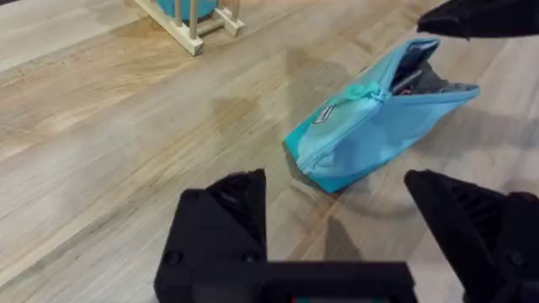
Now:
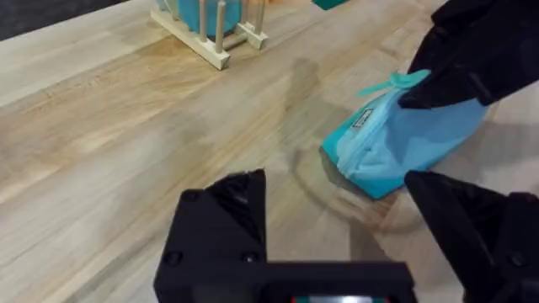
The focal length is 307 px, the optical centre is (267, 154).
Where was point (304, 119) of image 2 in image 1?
[270, 109]
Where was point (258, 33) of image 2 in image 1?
[235, 20]
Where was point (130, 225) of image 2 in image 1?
[96, 202]
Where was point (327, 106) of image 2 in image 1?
[294, 98]
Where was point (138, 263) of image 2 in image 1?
[100, 237]
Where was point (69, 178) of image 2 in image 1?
[40, 155]
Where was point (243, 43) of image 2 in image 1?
[219, 29]
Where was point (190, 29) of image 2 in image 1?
[165, 13]
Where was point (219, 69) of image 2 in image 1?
[192, 55]
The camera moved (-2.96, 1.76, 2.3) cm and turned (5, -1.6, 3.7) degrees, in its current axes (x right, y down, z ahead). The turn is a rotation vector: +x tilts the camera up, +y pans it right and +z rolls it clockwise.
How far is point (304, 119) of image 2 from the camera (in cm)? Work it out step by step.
Same point in image 1: (270, 109)
Lens distortion: small
With the camera's turn undone = (270, 109) rotated by (-5, 1.6, -3.7) degrees = (276, 136)
Shift in x = 276 - 304 = -28 px
Pixels from centre = 276 - 267 = 9 px
Depth = (focal length * move right - pixels from centre * move ahead) / shift = (307 * (-2.96) - 9 * 2.3) / (-28) = (-908.72 - 20.7) / (-28) = -929.42 / (-28) = 33.2 cm
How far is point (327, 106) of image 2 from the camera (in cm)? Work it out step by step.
Same point in image 1: (294, 98)
Lens distortion: small
With the camera's turn undone = (294, 98) rotated by (-5, 1.6, -3.7) degrees = (299, 123)
Shift in x = 299 - 327 = -28 px
Pixels from centre = 299 - 267 = 32 px
Depth = (focal length * move right - pixels from centre * move ahead) / shift = (307 * (-2.96) - 32 * 2.3) / (-28) = (-908.72 - 73.6) / (-28) = -982.32 / (-28) = 35.1 cm
